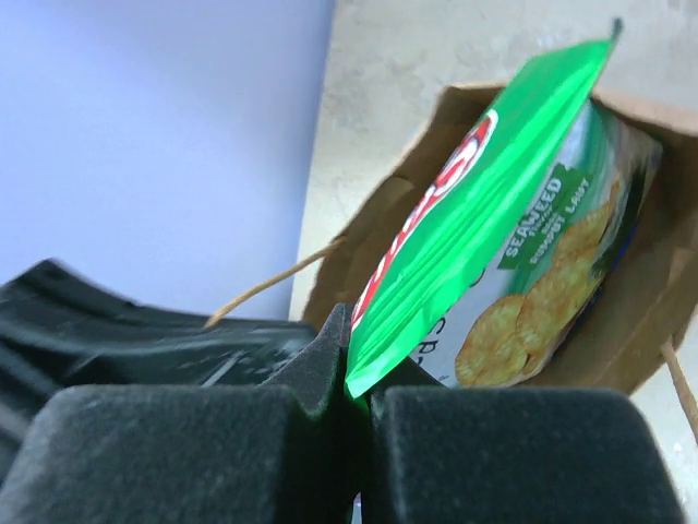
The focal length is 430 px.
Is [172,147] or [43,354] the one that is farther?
[172,147]

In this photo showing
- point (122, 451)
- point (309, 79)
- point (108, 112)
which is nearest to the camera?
point (122, 451)

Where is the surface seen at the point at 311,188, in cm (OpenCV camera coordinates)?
(-7.8, -13.7, 74.1)

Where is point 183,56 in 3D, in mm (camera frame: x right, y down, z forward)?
(-241, -295, 592)

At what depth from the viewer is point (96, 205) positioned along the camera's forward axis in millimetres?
558

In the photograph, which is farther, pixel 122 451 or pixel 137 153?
pixel 137 153

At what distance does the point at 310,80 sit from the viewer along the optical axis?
744mm

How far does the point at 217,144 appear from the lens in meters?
0.655

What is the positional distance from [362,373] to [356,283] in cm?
19.2

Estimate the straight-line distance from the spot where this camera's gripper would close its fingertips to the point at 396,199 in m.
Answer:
0.126

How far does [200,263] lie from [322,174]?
247 millimetres

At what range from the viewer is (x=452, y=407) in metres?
0.034

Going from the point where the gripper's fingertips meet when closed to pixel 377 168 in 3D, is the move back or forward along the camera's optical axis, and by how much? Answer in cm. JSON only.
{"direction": "forward", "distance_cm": 48.7}

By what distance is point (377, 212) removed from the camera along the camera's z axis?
0.261 m

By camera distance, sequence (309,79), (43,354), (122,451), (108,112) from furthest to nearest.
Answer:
(309,79) → (108,112) → (43,354) → (122,451)

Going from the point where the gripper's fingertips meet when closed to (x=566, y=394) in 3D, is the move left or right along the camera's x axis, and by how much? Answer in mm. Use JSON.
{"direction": "right", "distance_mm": 18}

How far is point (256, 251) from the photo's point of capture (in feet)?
2.450

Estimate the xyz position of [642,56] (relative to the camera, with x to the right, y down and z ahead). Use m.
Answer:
(0.275, -0.203, 0.405)

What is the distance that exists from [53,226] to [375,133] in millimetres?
447

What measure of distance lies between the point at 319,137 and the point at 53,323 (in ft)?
2.050

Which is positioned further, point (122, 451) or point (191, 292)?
point (191, 292)

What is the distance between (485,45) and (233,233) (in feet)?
1.512

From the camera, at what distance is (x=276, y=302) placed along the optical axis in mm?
787

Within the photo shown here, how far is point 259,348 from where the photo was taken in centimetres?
17.7

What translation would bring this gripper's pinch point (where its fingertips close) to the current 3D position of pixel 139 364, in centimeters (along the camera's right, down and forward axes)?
(-8.1, 2.0, 1.1)

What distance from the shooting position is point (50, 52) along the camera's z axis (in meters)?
0.490

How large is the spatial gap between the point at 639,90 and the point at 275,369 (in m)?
0.437
